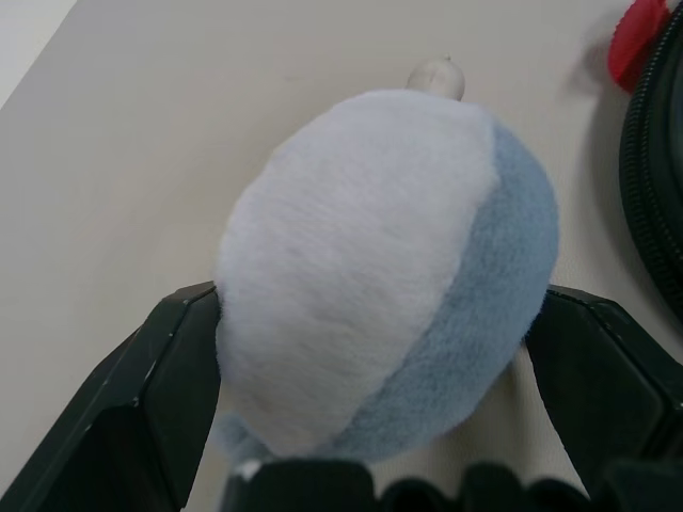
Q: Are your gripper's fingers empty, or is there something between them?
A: Something is between them
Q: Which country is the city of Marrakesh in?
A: Marrakesh is in Morocco.
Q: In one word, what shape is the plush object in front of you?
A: Round
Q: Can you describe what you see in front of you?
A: A soft, fuzzy white and light blue object sits between two dark gripper fingers above a pale surface. Behind it is a small whitish rounded tip. At the right edge there is part of a dark item with a zipper, next to something red.
Q: What's the camera's distance to the spot at (582,159)? Reply in plain English.
A: The depth at the spot at (582,159) is 12.5 cm.
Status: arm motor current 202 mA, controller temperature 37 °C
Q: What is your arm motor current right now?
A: 202 mA
